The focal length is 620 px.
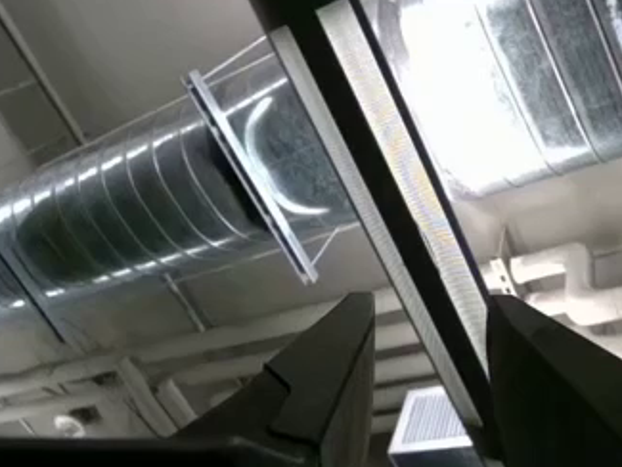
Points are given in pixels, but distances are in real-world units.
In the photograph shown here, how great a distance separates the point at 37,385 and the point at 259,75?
7.778 ft

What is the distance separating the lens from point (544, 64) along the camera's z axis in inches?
34.58

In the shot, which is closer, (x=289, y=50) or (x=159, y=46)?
(x=289, y=50)

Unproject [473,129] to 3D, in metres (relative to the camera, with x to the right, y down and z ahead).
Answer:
(0.261, -0.167, 0.968)

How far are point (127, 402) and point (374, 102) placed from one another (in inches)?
108.82

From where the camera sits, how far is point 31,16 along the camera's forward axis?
193.2 cm

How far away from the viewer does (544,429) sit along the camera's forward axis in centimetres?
7.7

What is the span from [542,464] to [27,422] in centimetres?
349.6

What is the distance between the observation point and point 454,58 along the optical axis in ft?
3.052

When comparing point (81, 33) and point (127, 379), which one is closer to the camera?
point (81, 33)

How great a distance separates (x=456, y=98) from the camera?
0.955 meters

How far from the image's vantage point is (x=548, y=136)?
93.2 cm

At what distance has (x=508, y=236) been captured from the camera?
194.8cm

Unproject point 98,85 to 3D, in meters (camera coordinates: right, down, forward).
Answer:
(-0.647, -0.457, 1.967)

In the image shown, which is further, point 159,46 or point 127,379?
point 127,379

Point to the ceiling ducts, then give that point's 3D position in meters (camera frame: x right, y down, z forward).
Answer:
(601, 39), at (0.412, -0.275, 0.830)

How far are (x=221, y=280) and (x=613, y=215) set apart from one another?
4.864ft

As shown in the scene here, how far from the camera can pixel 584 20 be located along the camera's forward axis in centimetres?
82.9
